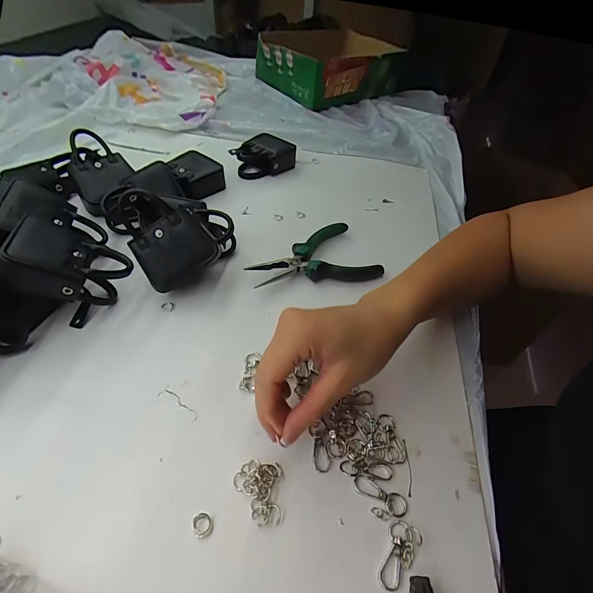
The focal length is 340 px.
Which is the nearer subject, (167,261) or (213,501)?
(213,501)

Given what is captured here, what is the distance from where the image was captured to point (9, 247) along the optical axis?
0.272 m

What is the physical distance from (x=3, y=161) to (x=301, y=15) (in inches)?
38.05

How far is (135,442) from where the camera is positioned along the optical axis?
266mm

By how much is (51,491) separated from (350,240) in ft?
1.285

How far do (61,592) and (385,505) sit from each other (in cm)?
21.2

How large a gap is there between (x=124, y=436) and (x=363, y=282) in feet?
0.928

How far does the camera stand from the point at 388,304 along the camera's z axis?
0.264m

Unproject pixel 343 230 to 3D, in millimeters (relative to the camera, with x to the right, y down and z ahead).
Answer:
(63, -88, 454)

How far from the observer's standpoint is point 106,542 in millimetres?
223

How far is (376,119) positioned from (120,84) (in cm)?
54.8

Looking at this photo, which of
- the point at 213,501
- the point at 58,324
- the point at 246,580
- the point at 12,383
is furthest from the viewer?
the point at 58,324

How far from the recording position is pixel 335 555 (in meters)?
0.228

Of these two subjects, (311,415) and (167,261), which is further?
(167,261)

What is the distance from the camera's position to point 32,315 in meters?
0.304

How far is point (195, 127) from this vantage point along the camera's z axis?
63.9 cm

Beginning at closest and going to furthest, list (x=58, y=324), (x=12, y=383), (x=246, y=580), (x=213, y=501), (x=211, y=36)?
(x=246, y=580) < (x=213, y=501) < (x=12, y=383) < (x=58, y=324) < (x=211, y=36)

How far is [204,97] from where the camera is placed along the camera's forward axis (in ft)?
2.360

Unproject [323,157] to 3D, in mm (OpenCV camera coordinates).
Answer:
(48, -247, 602)

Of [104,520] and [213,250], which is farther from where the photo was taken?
[213,250]

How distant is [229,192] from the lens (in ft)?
1.649

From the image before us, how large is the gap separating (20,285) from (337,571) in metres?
0.327

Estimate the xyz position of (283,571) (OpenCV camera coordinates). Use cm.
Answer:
(-0.8, 17.9, 22.1)
